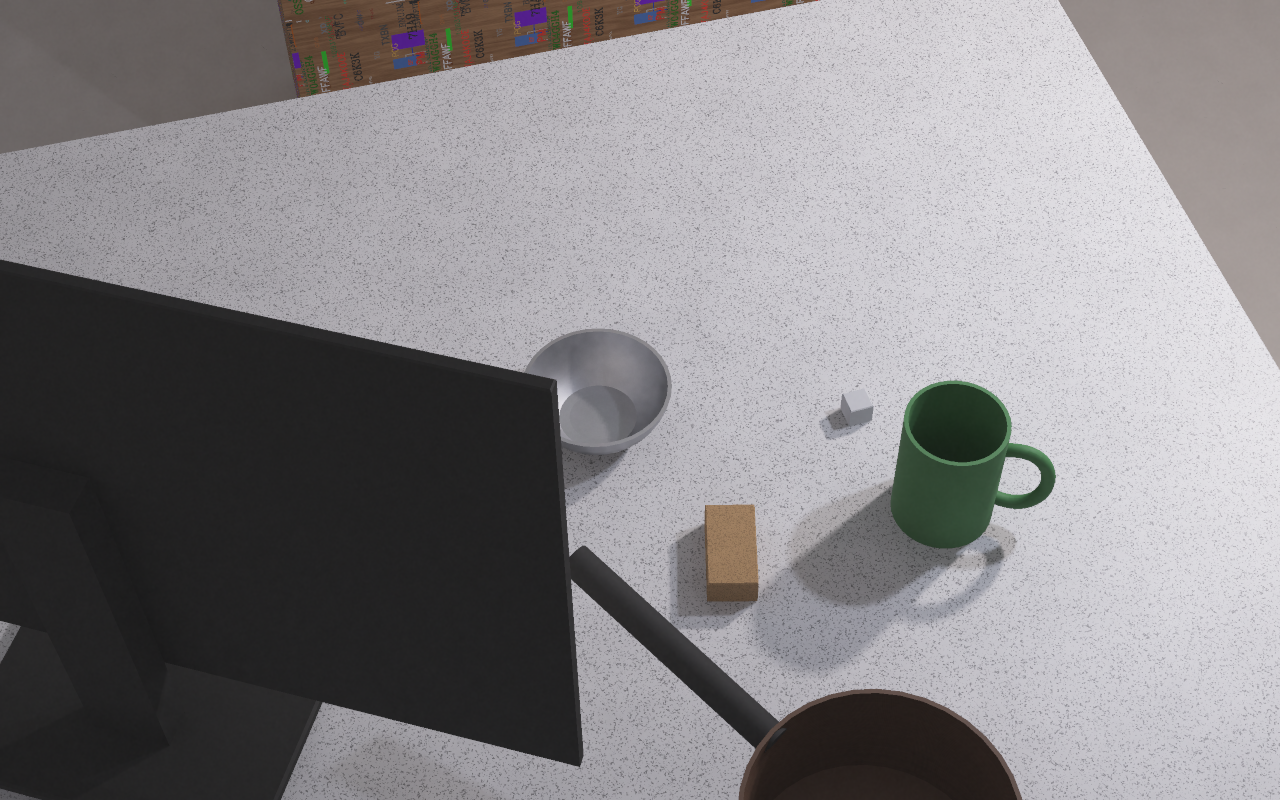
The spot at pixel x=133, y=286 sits 153 cm from the camera.
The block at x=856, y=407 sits 142 cm from the camera.
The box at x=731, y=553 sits 134 cm from the camera.
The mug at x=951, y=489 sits 131 cm from the camera.
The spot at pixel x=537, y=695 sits 113 cm from the camera.
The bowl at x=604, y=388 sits 146 cm from the camera.
